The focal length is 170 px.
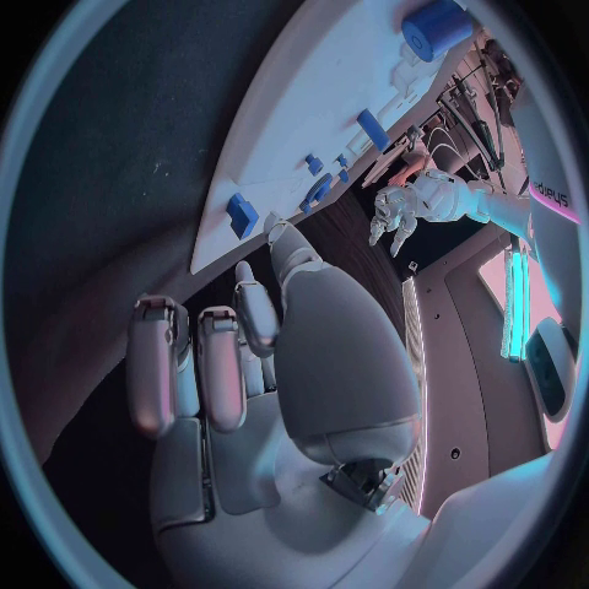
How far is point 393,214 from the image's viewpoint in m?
0.35

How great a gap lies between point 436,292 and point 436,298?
0.393 feet

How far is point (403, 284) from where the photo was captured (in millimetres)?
2639

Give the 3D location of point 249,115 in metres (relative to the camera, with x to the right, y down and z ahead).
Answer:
(-0.022, -0.079, 0.068)

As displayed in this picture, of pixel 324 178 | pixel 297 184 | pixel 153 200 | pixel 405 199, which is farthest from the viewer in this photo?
pixel 405 199

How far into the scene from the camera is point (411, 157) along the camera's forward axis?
118.0 centimetres

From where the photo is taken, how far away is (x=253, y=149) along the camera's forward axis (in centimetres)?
8.0

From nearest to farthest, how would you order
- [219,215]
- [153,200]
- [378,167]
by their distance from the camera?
[153,200] < [219,215] < [378,167]

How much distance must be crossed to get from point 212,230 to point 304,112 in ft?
0.36

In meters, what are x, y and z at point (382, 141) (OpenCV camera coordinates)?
(0.090, -0.121, 0.120)

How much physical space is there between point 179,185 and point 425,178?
1.666 feet

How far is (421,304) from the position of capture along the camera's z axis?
204.5 centimetres

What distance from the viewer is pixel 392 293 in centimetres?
202.1

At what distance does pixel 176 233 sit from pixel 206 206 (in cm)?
3.0

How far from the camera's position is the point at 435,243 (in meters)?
2.17

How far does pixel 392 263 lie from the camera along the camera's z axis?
2.54 meters

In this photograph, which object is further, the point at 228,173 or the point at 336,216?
the point at 336,216

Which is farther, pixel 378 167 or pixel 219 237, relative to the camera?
pixel 378 167

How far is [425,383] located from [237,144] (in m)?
2.06

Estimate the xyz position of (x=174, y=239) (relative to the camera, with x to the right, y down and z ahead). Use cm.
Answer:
(-9.5, -3.7, 11.4)

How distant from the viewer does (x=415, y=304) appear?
2.13 metres

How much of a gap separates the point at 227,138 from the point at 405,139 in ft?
5.96

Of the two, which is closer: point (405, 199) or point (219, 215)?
point (219, 215)
